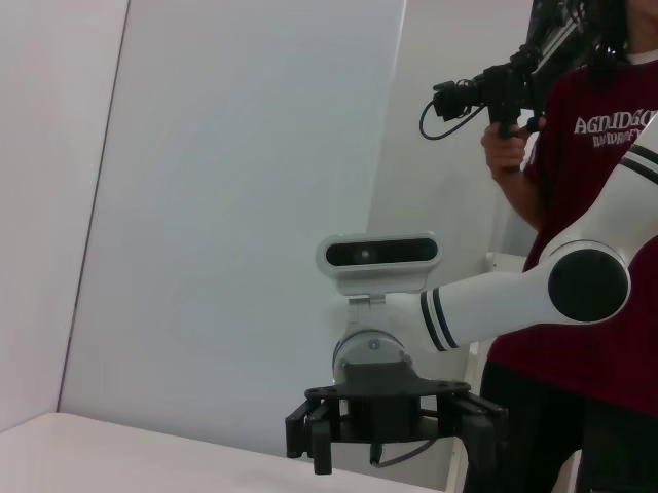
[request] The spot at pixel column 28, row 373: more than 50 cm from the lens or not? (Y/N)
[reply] Y
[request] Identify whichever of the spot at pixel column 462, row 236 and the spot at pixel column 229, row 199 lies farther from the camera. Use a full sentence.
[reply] Of the two, the spot at pixel column 462, row 236 and the spot at pixel column 229, row 199, the farther is the spot at pixel column 462, row 236.
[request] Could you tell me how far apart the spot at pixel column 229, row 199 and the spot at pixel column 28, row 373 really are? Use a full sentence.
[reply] The distance from the spot at pixel column 229, row 199 to the spot at pixel column 28, row 373 is 35.2 cm.
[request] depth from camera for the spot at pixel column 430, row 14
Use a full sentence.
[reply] The spot at pixel column 430, row 14 lies at roughly 191.8 cm from the camera.
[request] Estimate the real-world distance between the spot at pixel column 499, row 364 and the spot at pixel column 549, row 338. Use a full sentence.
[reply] The Euclidean distance from the spot at pixel column 499, row 364 to the spot at pixel column 549, row 338 measures 11.8 cm.
